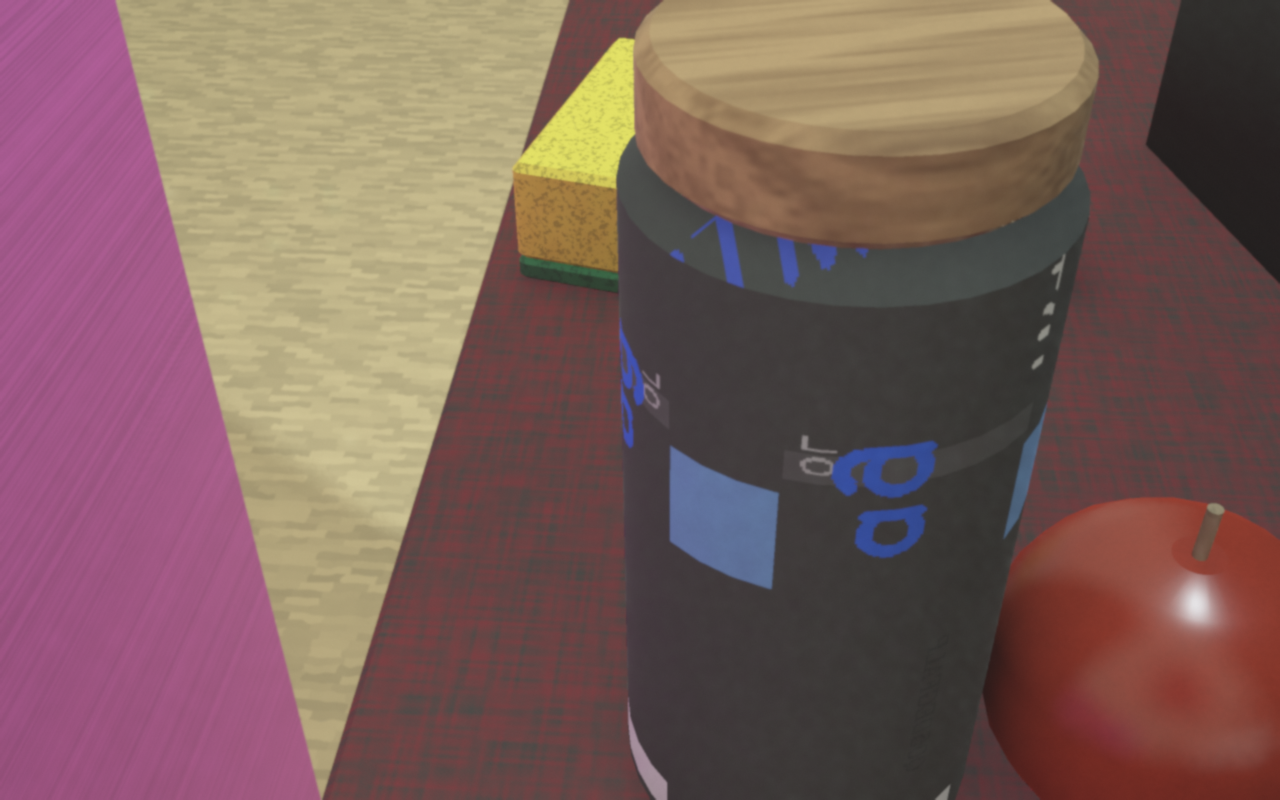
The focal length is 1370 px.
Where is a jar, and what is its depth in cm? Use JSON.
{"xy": [835, 376], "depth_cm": 16.4}
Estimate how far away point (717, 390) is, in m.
0.17
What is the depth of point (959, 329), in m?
0.16
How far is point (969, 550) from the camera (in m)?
0.19
